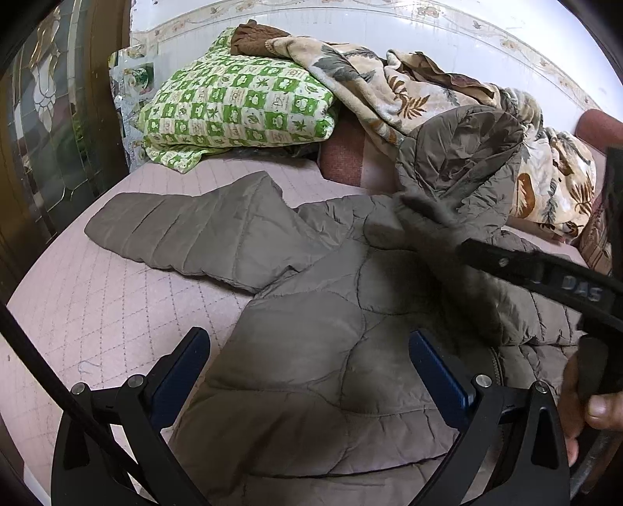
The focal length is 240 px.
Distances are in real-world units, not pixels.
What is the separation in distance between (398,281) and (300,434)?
0.177 m

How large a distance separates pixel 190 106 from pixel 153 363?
498 mm

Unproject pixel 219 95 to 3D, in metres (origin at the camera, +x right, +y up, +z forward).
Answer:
(-0.184, 0.331, 0.376)

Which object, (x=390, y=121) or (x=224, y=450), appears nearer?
(x=224, y=450)

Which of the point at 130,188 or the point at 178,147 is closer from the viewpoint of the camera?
the point at 130,188

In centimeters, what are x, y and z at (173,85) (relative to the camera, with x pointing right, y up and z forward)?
(-35.1, 44.7, 41.6)

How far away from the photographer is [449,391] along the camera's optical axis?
0.213 feet

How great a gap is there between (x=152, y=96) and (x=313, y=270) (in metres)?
0.894

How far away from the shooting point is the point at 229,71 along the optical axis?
37.4 centimetres

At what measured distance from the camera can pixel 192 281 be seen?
25.4 centimetres

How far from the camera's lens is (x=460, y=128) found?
288mm

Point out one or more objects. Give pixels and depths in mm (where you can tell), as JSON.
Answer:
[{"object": "pink quilted mattress", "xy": [97, 308]}, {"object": "green-and-white checked pillow", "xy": [237, 105], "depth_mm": 376}, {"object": "wooden glazed door", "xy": [43, 128]}, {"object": "large grey-brown quilted hooded jacket", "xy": [311, 331], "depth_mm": 184}, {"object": "rumpled leaf-print blanket", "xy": [393, 82], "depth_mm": 388}, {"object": "hood", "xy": [463, 151], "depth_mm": 331}]

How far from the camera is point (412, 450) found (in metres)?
0.112

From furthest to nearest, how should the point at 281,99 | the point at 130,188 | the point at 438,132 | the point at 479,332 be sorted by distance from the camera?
1. the point at 130,188
2. the point at 281,99
3. the point at 438,132
4. the point at 479,332

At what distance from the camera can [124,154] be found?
651 millimetres

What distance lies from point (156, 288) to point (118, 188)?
0.423 metres

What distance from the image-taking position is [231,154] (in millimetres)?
519

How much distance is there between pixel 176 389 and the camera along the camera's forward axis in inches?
2.77
